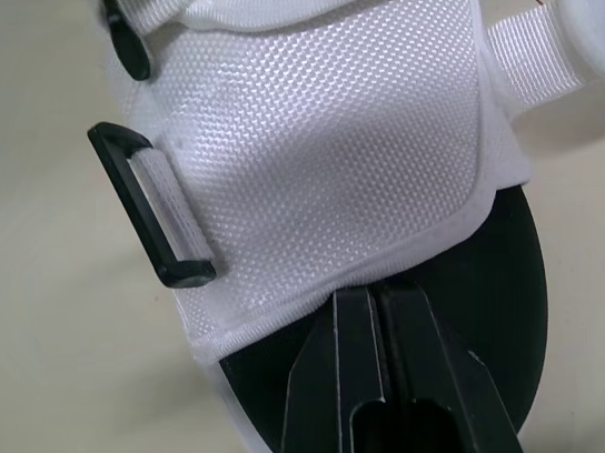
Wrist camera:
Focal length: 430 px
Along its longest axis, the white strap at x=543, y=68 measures 1 in.
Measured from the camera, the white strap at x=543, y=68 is 4 in away.
